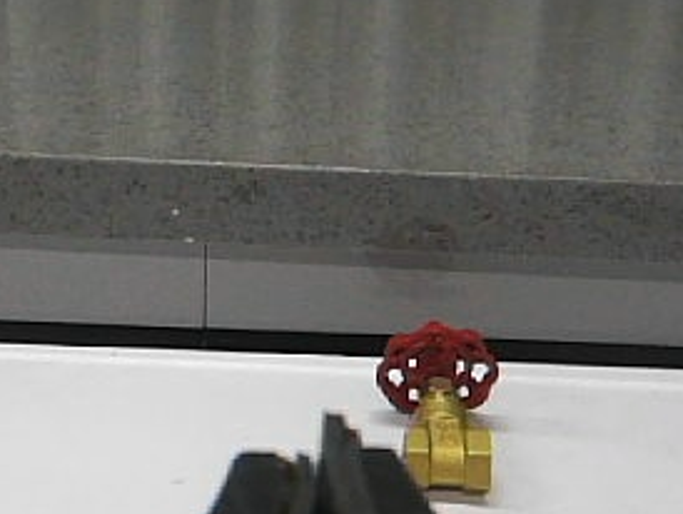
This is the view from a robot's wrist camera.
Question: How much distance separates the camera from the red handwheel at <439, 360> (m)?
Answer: It's roughly 0.530 m from the lens.

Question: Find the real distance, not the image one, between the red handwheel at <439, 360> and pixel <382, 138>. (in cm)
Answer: Roughly 13.1 cm in a straight line.

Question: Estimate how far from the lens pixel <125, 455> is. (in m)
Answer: Looks like 0.509 m.

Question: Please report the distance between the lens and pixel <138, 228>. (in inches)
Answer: Approximately 22.6 in.

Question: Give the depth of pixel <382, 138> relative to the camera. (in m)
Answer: That's 0.606 m.

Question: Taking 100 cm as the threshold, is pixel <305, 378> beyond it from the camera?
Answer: No

